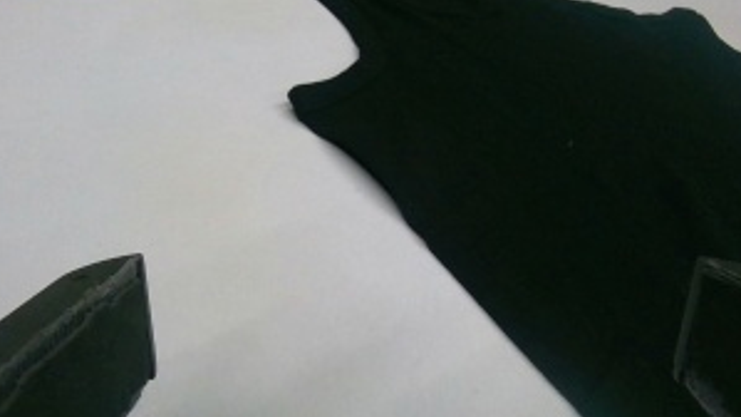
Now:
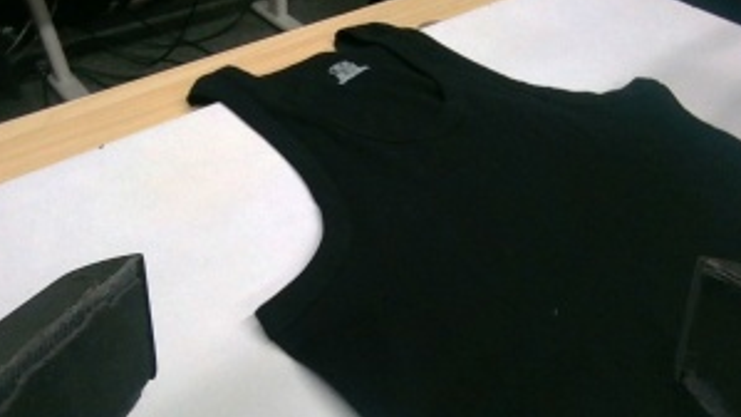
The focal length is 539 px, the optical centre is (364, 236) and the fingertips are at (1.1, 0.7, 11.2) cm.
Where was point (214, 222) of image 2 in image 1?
[259, 39]
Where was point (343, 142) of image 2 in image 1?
[387, 7]
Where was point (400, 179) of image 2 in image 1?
[436, 37]
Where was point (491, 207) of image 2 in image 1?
[520, 69]
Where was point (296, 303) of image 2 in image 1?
[327, 94]
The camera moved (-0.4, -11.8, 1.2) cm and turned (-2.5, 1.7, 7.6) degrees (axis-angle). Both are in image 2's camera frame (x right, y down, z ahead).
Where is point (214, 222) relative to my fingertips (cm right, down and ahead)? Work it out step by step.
Match in image 1: (259, 39)
Lens distortion: small
With the camera's turn undone = (259, 39) rotated by (2.5, -1.7, -7.6) degrees = (213, 28)
Disparity in y = 28 − 222 = -194 px
Pixels from centre = 28 − 236 = -208 px
Depth = (focal length × move down − pixels from centre × move ahead) ÷ disparity = (539 × (-11.8) − (-208) × 1.2) ÷ (-194) = (-6360.2 − (-249.6)) ÷ (-194) = -6110.6 ÷ (-194) = 31.5 cm
Right of the camera = (x − centre x) × depth ÷ focal length = (214 − 364) × 31.5 ÷ 539 = -8.8 cm
Down from the camera = (y − centre y) × depth ÷ focal length = (222 − 236) × 31.5 ÷ 539 = -0.8 cm
From the fingertips = (right, down, depth) − fingertips = (-8.8, -0.8, 31.5) − (1.1, 0.7, 11.2) = (-9.9, -1.5, 20.3) cm
Would the fingertips close on that exact spot? no
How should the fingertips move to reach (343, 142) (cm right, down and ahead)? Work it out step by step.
Match in image 1: (387, 7)
Lens distortion: small
With the camera's turn undone = (387, 7) rotated by (2.5, -1.7, -7.6) degrees = (339, -21)
Disparity in y = -21 − 142 = -163 px
Pixels from centre = -21 − 236 = -257 px
Depth = (focal length × move down − pixels from centre × move ahead) ÷ disparity = (539 × (-11.8) − (-257) × 1.2) ÷ (-163) = (-6360.2 − (-308.4)) ÷ (-163) = -6051.8 ÷ (-163) = 37.1 cm
Right of the camera = (x − centre x) × depth ÷ focal length = (343 − 364) × 37.1 ÷ 539 = -1.4 cm
Down from the camera = (y − centre y) × depth ÷ focal length = (142 − 236) × 37.1 ÷ 539 = -6.5 cm
From the fingertips = (right, down, depth) − fingertips = (-1.4, -6.5, 37.1) − (1.1, 0.7, 11.2) = (-2.5, -7.2, 25.9) cm
Would the fingertips close on that exact spot? no
